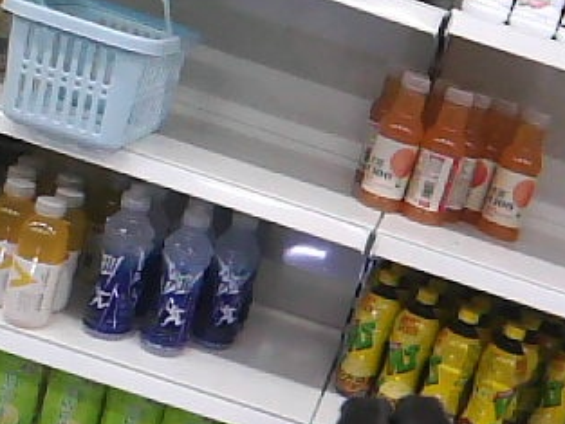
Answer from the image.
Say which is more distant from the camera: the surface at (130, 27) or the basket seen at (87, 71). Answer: surface at (130, 27)
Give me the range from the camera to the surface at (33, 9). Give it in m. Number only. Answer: 1.10
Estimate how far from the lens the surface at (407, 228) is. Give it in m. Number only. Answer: 1.21
